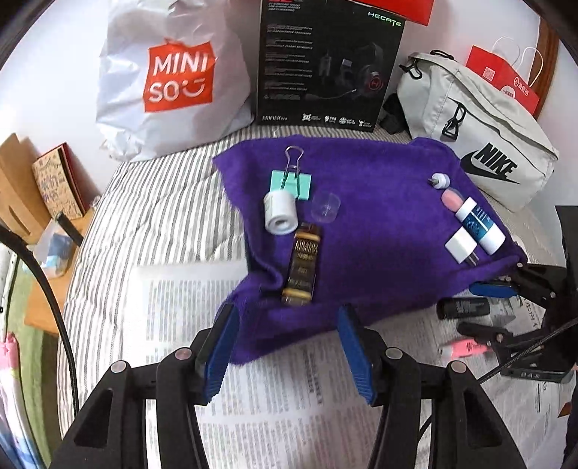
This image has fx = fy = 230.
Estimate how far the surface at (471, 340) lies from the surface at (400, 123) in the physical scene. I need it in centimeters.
Roughly 40.1 cm
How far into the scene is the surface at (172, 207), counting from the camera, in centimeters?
Roughly 23.5 cm
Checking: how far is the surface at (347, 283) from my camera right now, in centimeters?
Roughly 18.8 cm
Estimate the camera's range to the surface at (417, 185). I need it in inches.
Roughly 11.2 in
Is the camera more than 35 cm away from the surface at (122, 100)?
No
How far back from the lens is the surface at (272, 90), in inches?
Roughly 11.8 in
